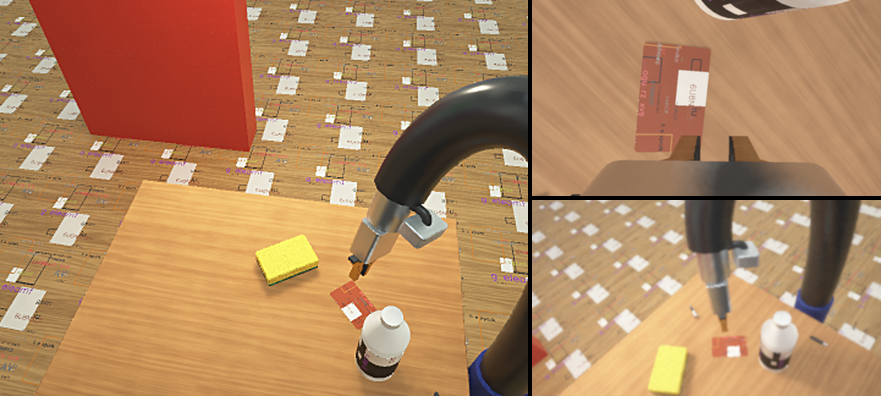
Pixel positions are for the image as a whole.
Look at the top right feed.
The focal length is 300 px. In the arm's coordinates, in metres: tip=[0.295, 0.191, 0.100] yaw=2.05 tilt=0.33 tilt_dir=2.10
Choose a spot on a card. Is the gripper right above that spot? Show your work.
Card: pixel (671, 95)
Where the gripper would land: (675, 106)
Gap right in the image ≈ -0.003 m
Gap up in the image ≈ 0.009 m
Image right, in the arm's axes = (cos(yaw), sin(yaw)) = (cos(2.05), sin(2.05)) = (-0.461, 0.887)
Image up, in the arm's axes = (-sin(yaw), cos(yaw)) = (-0.887, -0.461)
Move = gap right * image right + gap up * image up = -0.003 * (-0.461, 0.887) + 0.009 * (-0.887, -0.461) = (-0.007, -0.007) m
New position = tip + move = (0.295, 0.191) + (-0.007, -0.007) = (0.288, 0.184) m
Length of the move = sqrt((-0.007)^2 + (-0.007)^2) = 0.010 m
Lined up (within 0.02 m)? 0.010 < 0.02, so yes
